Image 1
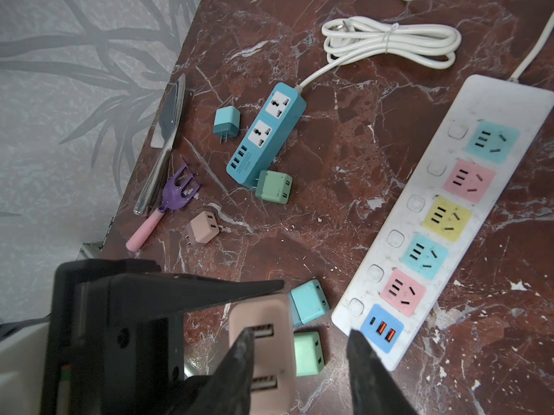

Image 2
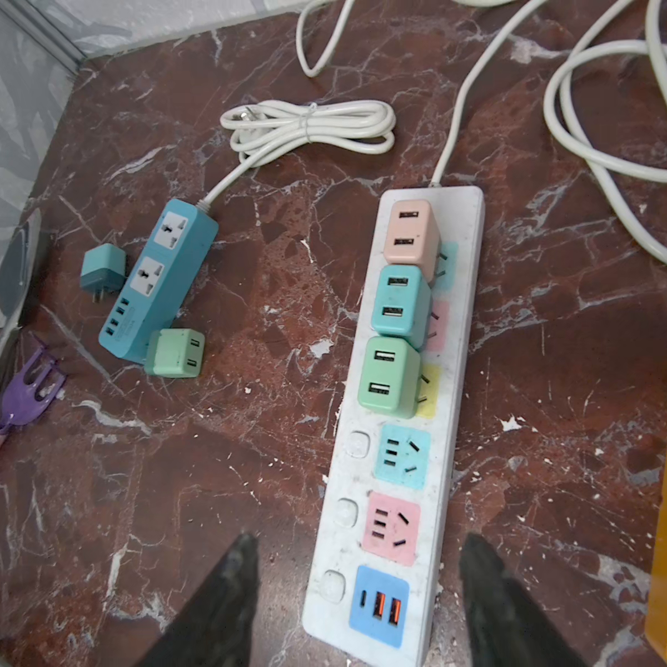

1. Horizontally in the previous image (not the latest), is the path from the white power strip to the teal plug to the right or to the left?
left
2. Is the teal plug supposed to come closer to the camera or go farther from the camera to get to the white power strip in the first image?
closer
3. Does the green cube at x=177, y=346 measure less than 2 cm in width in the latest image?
no
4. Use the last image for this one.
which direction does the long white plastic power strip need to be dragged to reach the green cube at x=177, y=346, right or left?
left
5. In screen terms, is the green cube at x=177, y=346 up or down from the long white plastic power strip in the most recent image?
up
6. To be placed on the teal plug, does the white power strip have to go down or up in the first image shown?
down
